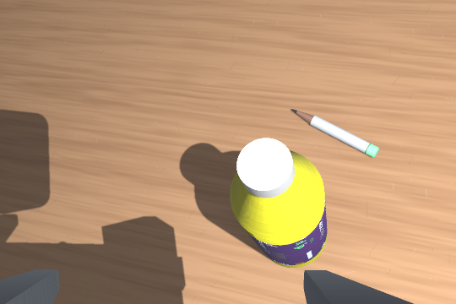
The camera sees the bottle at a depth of 25 cm.
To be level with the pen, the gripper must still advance 29 cm.
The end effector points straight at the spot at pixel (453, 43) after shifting 23 cm to the right and 6 cm up.
